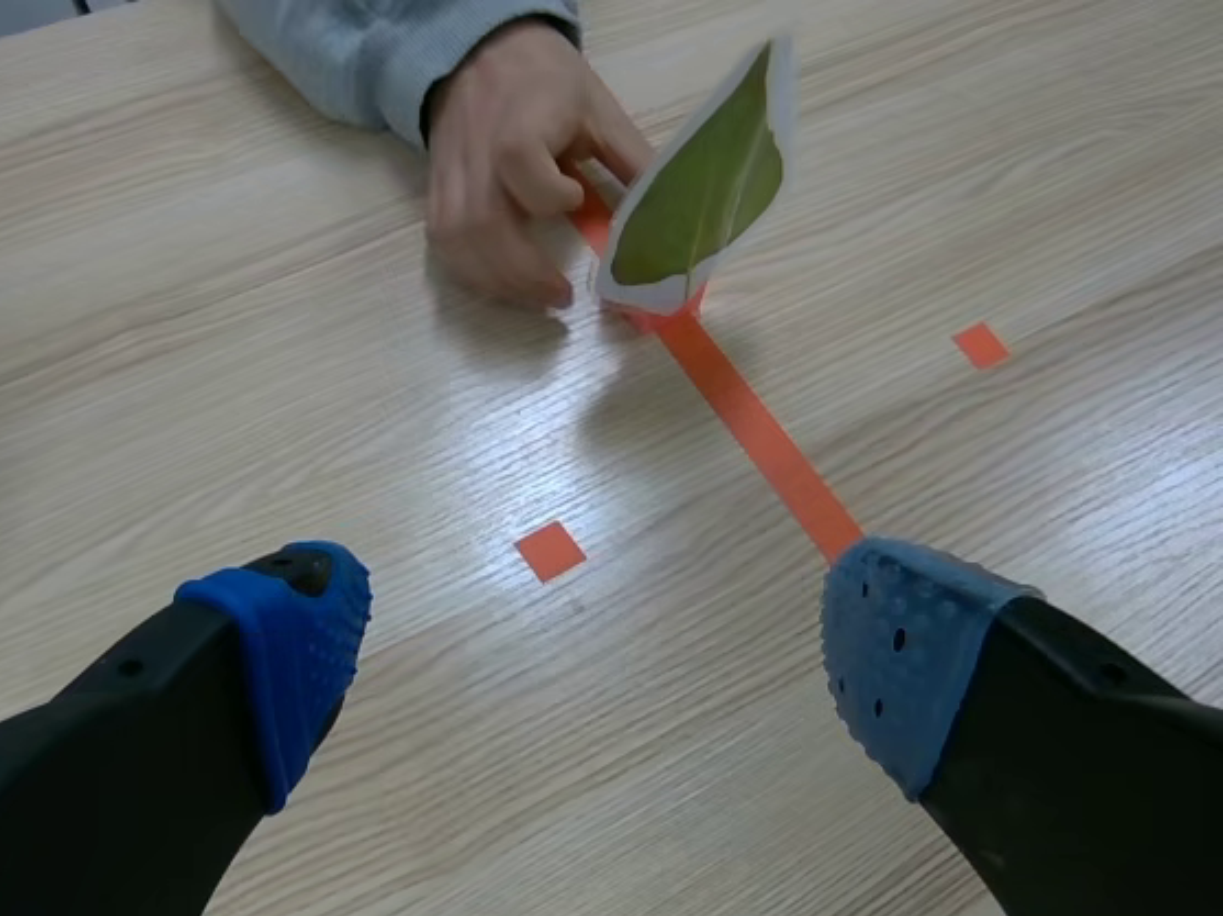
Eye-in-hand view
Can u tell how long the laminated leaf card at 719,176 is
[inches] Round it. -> 4
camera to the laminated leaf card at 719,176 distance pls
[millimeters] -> 296
